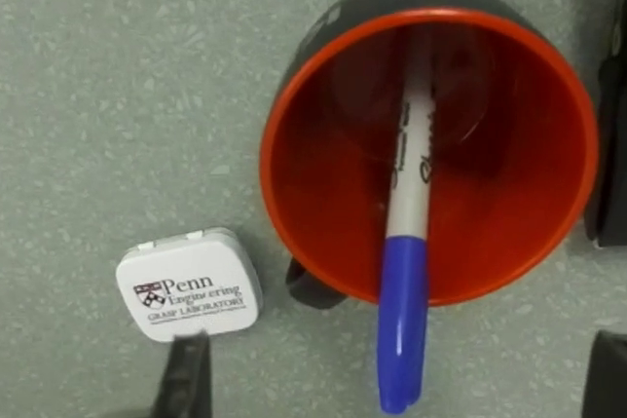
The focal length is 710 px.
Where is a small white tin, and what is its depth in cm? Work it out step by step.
Location: (191, 285)
Opposite edges: (123, 298), (256, 274)
Apparent size = sqrt((256 - 123)^2 + (298 - 274)^2) = 135 px
Real size: about 6.2 cm
Depth = focal length * real size / apparent size = 710 * 6.2 / 135 = 32.6 cm
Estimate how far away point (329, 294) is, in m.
0.248
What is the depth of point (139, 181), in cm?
30.6
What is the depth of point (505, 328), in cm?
32.7
